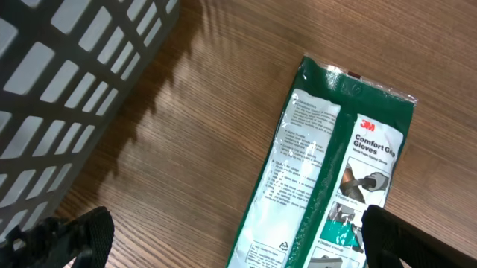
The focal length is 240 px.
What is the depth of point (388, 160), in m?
0.247
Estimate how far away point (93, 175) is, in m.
0.248
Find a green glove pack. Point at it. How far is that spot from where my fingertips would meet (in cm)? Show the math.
Where the fingertips would meet: pixel (236, 219), depth ≈ 9.5 cm
Green glove pack: pixel (338, 141), depth ≈ 24.3 cm
Forward = object depth - fingertip depth = 24.3 - 9.5 = 14.8 cm
Right of the fingertips ≈ 10.1 cm
Down from the fingertips ≈ -2.6 cm
Total distance = sqrt(forward^2 + right^2 + down^2) = sqrt(14.8^2 + 10.1^2 + (-2.6)^2) = 18.1 cm
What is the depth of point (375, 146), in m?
0.248
